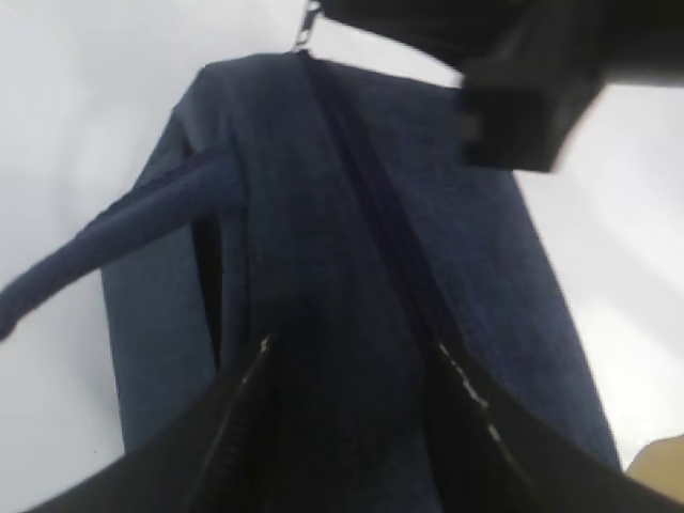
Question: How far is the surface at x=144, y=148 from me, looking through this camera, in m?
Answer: 0.319 m from the camera.

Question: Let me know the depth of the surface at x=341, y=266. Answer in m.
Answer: Roughly 0.119 m from the viewpoint.

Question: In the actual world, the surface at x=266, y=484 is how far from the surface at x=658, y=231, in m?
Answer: About 0.449 m.

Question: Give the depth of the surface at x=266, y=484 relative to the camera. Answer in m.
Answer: 0.107 m.

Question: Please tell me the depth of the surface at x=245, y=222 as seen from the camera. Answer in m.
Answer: The surface at x=245, y=222 sits about 0.121 m away.

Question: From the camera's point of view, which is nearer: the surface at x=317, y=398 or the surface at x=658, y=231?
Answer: That would be the surface at x=317, y=398.

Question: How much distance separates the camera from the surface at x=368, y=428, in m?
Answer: Looks like 0.113 m.

